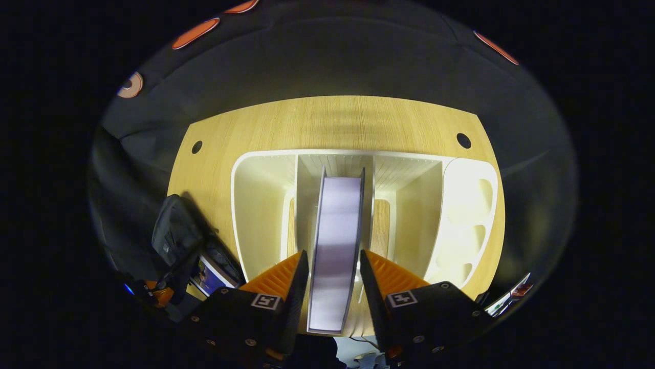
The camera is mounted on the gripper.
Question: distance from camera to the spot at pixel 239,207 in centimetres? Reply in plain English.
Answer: It's 19.8 cm away.

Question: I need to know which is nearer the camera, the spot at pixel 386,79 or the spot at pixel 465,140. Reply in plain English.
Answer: I'd say the spot at pixel 386,79.

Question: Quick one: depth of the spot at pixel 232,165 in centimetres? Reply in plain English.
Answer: The camera is 39.4 cm from the spot at pixel 232,165.

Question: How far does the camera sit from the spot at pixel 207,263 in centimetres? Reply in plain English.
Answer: Approximately 29.2 cm.

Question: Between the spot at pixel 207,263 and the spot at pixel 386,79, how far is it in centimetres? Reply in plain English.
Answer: About 66.6 cm.

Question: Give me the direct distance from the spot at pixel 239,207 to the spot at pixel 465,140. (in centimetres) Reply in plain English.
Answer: The distance is about 56.5 cm.

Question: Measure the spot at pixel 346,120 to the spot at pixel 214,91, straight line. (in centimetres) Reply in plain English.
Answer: ~39.3 cm

